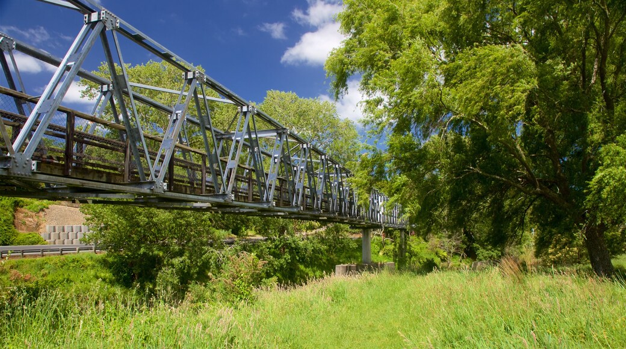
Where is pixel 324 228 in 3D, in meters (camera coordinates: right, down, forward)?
(1.12, 5.41, 39.94)

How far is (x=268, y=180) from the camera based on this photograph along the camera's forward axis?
13070 millimetres

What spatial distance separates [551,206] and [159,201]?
13.7 meters

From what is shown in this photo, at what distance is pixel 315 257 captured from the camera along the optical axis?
30953 mm

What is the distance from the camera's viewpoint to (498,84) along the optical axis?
11.2 m

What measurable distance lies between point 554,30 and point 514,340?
38.2ft

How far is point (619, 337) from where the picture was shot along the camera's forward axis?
4719 mm

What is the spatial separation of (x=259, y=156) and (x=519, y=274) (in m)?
8.08

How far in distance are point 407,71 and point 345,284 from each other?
23.7 feet

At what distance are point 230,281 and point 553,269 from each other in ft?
29.7

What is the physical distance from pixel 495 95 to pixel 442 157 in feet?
10.5

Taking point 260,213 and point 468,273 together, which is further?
point 260,213

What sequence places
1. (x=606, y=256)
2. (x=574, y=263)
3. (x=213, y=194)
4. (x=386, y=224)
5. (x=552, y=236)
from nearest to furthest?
1. (x=213, y=194)
2. (x=606, y=256)
3. (x=552, y=236)
4. (x=574, y=263)
5. (x=386, y=224)

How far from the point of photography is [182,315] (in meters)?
7.03

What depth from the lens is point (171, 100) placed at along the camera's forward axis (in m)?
30.7

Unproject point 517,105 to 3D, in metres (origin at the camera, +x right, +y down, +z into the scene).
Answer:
(5.61, -1.91, 10.93)

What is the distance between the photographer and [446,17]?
14.2 m

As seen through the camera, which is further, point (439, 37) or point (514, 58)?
point (439, 37)

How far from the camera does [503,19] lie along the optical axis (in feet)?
45.7

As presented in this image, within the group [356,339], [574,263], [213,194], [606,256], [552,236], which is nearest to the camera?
[356,339]

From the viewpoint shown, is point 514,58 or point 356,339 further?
point 514,58

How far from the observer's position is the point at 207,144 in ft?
32.5

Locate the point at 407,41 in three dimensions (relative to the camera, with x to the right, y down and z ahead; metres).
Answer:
(3.48, -4.89, 14.59)
